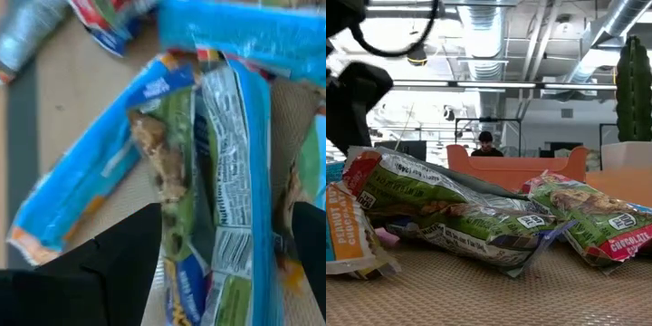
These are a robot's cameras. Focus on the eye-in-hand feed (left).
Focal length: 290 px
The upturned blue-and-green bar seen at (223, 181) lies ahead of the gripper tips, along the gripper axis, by 2cm.
